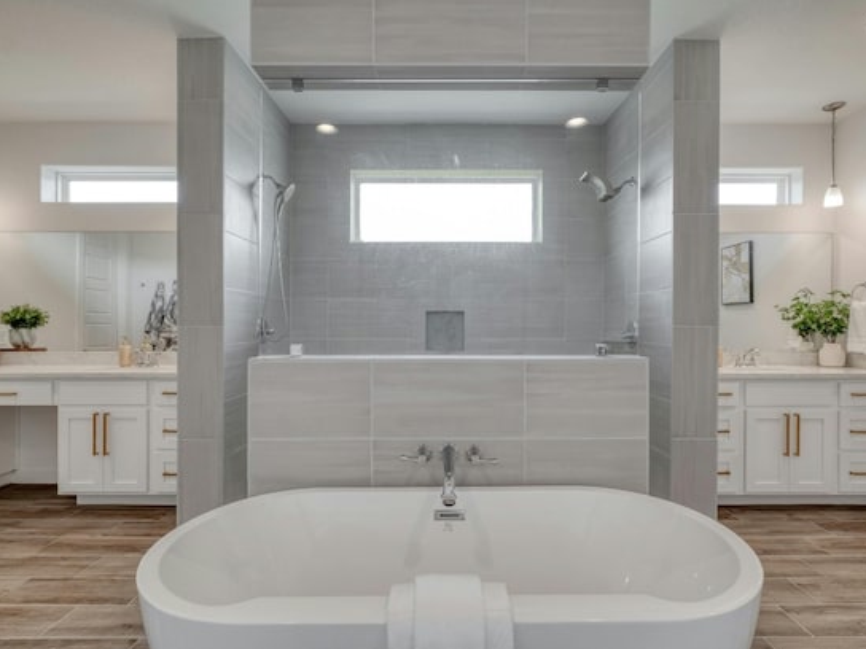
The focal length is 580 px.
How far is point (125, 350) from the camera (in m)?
3.637
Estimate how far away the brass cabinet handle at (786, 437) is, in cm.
337.1
